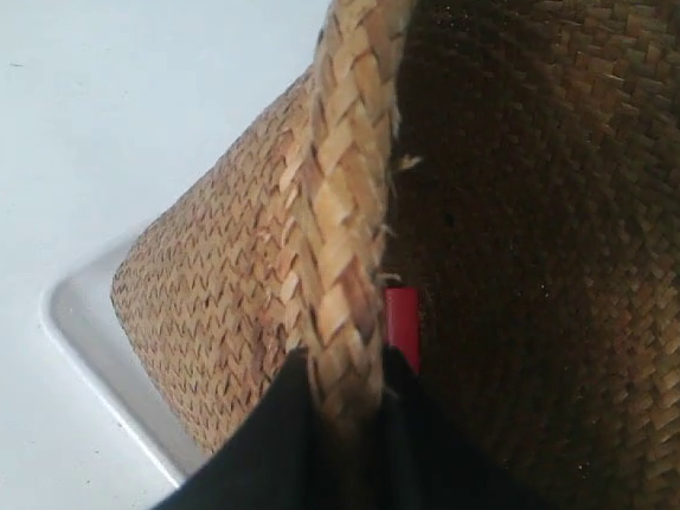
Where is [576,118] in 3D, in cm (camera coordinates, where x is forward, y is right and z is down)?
(20.6, 8.3, -4.8)

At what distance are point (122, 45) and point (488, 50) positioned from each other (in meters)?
0.356

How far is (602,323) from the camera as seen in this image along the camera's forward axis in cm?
21.2

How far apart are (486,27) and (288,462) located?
161 mm

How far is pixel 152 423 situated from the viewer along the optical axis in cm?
33.9

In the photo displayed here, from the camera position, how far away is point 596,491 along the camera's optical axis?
194 millimetres

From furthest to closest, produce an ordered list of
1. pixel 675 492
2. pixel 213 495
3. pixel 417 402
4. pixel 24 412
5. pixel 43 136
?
pixel 43 136
pixel 24 412
pixel 675 492
pixel 417 402
pixel 213 495

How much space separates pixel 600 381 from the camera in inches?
8.18

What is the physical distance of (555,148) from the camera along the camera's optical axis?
0.698ft

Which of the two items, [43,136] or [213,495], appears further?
[43,136]

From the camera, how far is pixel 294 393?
0.314ft

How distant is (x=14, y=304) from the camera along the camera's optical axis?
34.3 centimetres

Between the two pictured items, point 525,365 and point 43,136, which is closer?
point 525,365

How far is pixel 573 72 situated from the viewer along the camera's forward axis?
0.198 m

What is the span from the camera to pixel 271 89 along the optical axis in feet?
1.608

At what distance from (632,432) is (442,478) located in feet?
0.509

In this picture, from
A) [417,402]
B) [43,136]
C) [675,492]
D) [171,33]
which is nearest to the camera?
[417,402]

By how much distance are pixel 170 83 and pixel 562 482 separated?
393 mm

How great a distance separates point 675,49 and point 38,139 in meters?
0.381

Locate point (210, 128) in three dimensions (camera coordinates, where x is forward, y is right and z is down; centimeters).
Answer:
(45.0, -10.1, -9.9)

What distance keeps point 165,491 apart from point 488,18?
28.5cm

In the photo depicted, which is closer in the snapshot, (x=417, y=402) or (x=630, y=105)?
(x=417, y=402)

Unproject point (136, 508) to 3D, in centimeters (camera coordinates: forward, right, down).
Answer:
(31.6, -10.8, 13.4)
